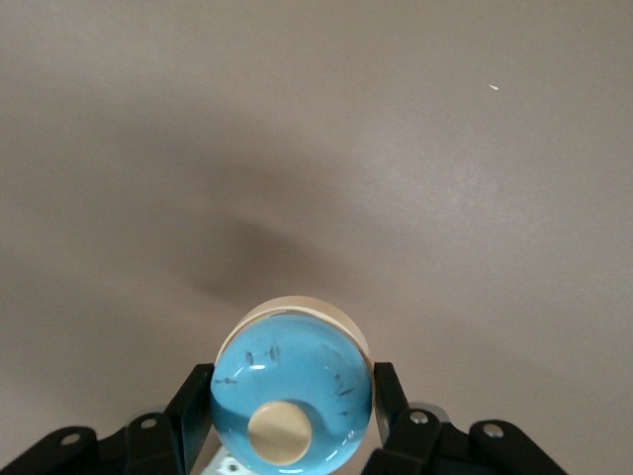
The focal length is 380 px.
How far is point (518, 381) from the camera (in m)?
0.299
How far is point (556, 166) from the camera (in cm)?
27.1
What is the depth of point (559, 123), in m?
0.267
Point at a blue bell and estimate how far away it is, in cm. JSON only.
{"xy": [293, 391], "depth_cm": 11.9}
